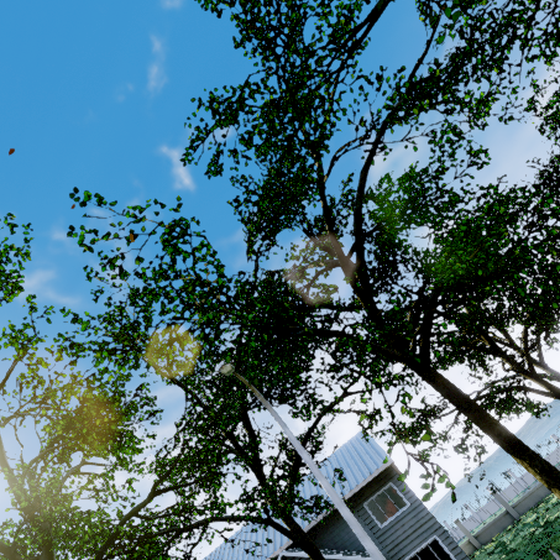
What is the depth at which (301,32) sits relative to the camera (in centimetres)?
1024

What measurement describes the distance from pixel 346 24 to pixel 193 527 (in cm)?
1545

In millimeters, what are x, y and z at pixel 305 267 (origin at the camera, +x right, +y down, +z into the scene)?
(929, -403, 16095)

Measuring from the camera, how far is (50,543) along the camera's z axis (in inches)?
465

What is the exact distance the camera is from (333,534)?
20.8m

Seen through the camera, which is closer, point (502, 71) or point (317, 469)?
point (502, 71)

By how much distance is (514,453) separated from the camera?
32.3 feet

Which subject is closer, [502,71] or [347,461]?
[502,71]

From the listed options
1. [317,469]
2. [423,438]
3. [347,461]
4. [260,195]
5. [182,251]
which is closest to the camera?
[423,438]

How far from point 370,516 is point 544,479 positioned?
14.0 m

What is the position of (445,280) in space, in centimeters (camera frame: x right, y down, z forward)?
(366, 7, 945)

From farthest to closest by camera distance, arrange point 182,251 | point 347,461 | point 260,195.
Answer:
point 347,461 > point 260,195 > point 182,251

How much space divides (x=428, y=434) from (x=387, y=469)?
18990 mm

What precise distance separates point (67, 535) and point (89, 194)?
10.7 m

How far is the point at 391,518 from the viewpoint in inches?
805

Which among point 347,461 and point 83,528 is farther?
point 347,461

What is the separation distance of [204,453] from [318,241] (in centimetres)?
1062

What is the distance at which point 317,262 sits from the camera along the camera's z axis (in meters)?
13.9

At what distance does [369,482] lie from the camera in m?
21.4

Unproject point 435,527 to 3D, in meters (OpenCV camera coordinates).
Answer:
(7.70, 12.47, 19.73)

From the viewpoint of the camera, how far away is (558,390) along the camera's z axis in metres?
16.6

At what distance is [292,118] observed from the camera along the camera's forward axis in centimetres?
835

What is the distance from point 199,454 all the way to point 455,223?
14.0 metres
